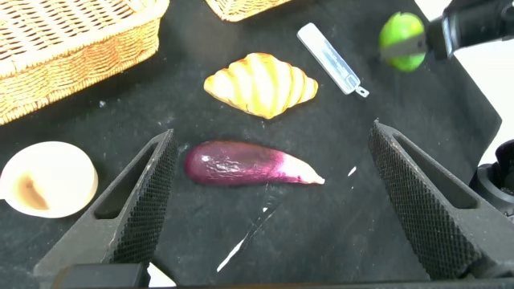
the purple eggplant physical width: 4.0 centimetres
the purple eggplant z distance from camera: 26.5 centimetres
